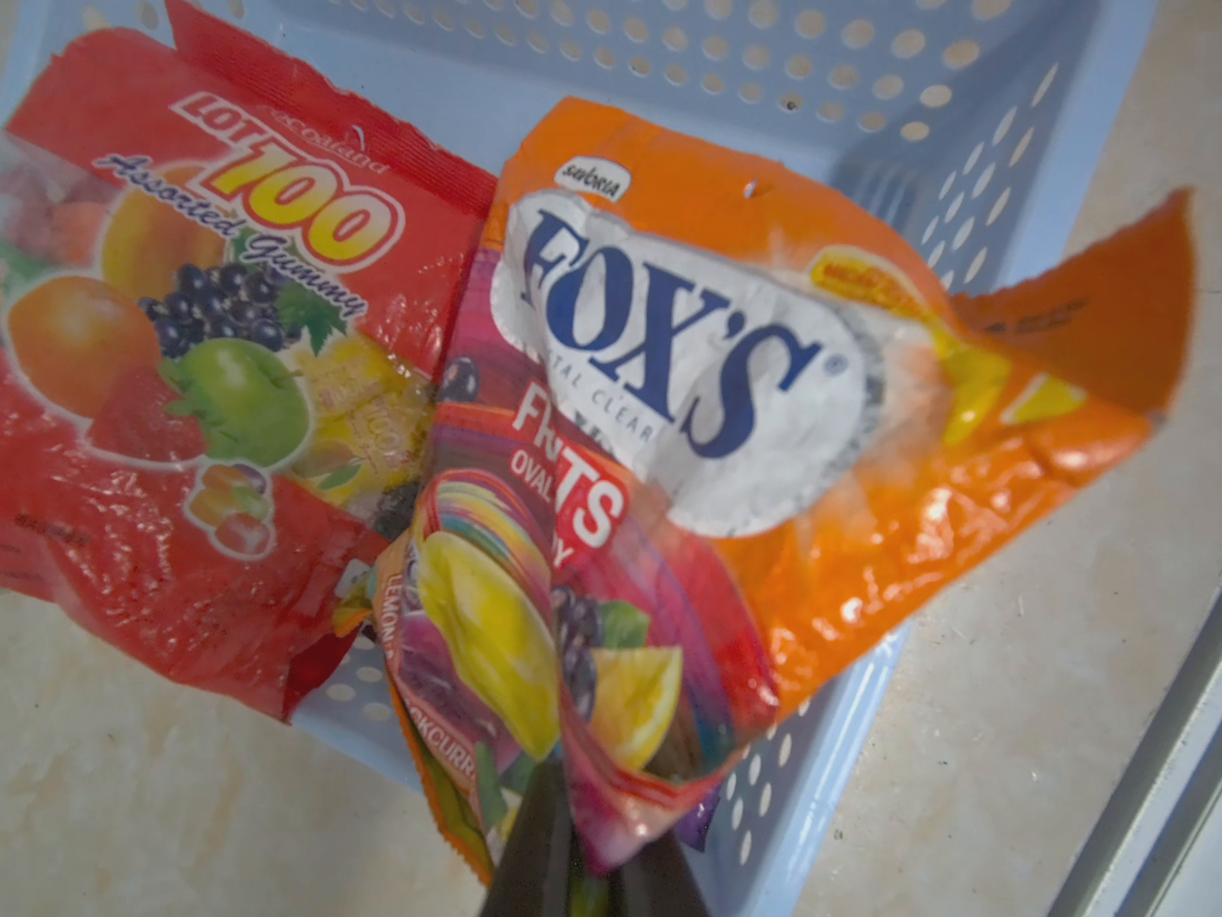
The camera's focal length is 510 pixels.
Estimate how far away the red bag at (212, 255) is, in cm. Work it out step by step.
True span ≈ 16.2 cm
Opposite edges: (57, 602), (300, 62)
Span in pixels = √((300 − 57)² + (602 − 62)²) = 592 px
Distance from the camera = focal length × true span ÷ span in pixels = 510 × 16.2 ÷ 592 = 14.0 cm
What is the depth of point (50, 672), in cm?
28.0
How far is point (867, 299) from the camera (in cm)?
6.4
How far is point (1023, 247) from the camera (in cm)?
12.1
